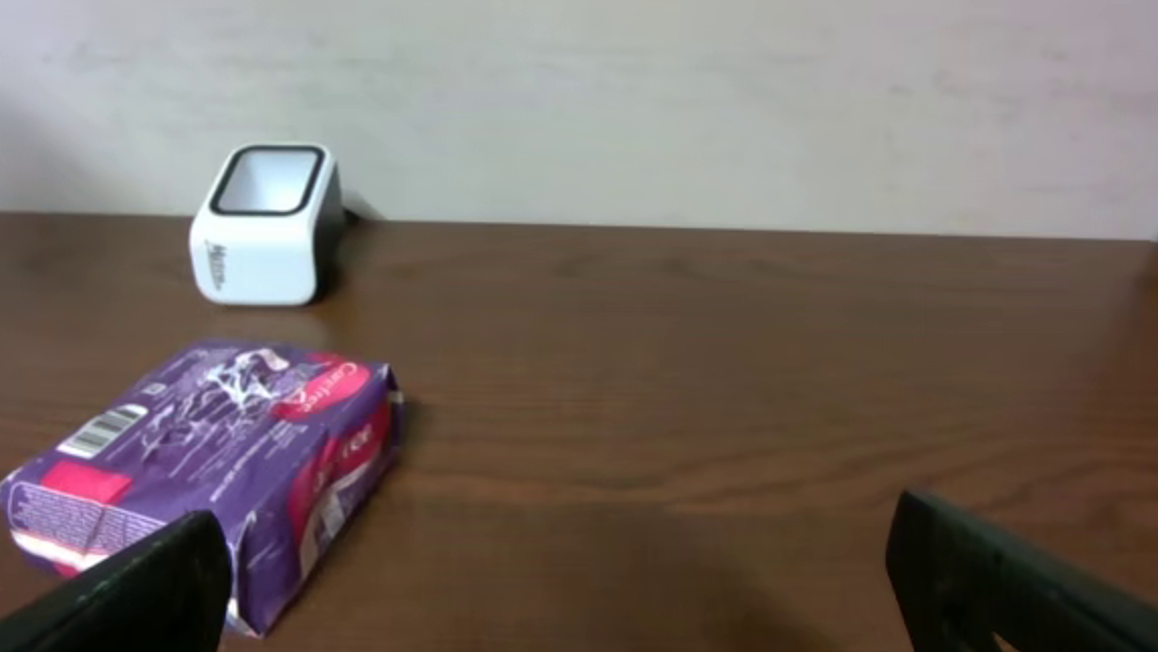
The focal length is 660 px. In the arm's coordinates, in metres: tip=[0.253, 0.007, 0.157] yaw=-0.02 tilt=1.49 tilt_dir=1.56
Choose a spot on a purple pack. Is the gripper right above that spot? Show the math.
Purple pack: at (253, 432)
Going straight down, the gripper lands: below the image
Offset right in the image ≈ -0.124 m
Offset up in the image ≈ 0.150 m
Image right, in the arm's axes = (cos(yaw), sin(yaw)) = (cos(-0.02), sin(-0.02)) = (1.000, -0.020)
Image up, in the arm's axes = (-sin(yaw), cos(yaw)) = (0.020, 1.000)
Move = offset right × image right + offset up × image up = -0.124 × (1.000, -0.020) + 0.150 × (0.020, 1.000) = (-0.121, 0.152) m
New position = tip + move = (0.253, 0.007) + (-0.121, 0.152) = (0.132, 0.159) m
Distance to move = √((-0.121)² + 0.152²) = 0.194 m
Lined up (within 0.02 m)? 0.194 ≥ 0.02, so no
